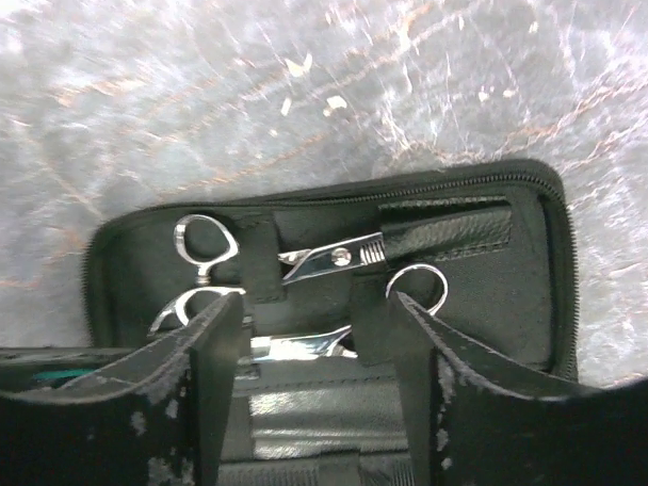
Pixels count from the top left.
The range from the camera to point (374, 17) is 18.5 cm.
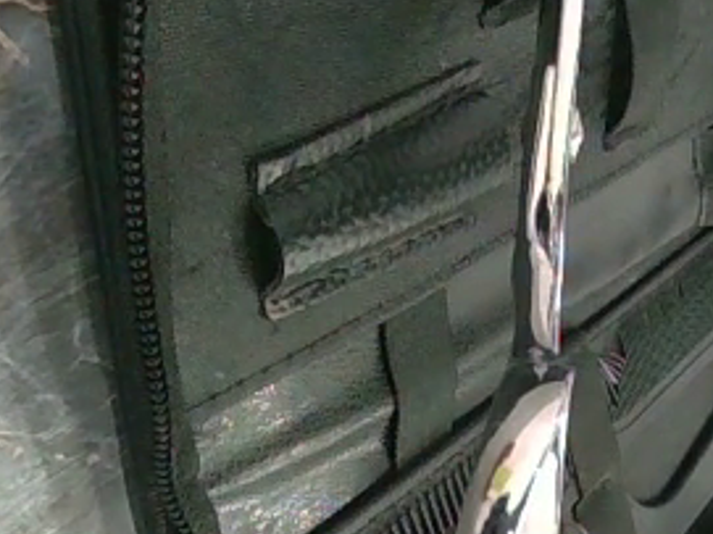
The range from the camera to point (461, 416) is 21.8 cm.
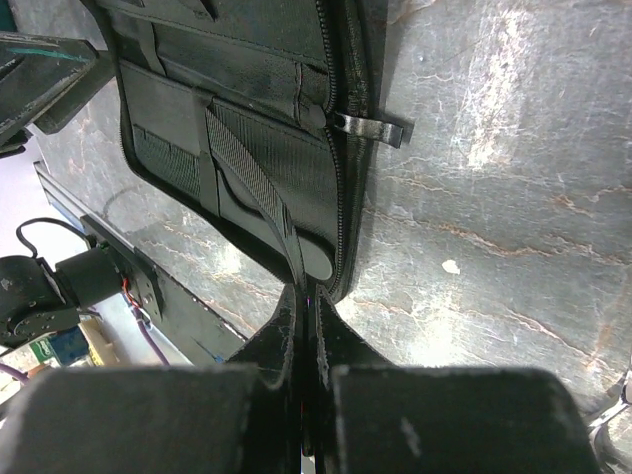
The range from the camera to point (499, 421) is 3.1 cm.
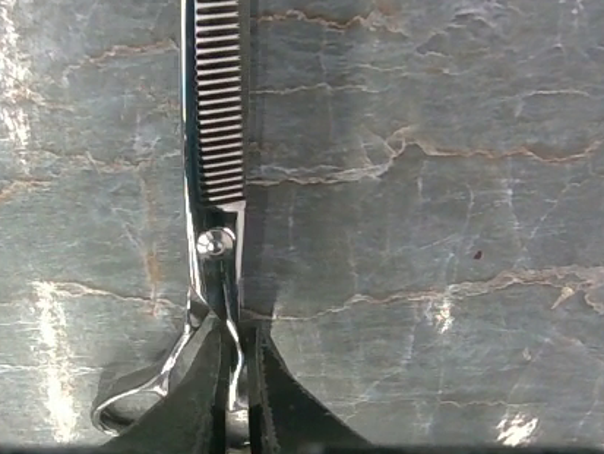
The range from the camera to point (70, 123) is 11.3 cm.
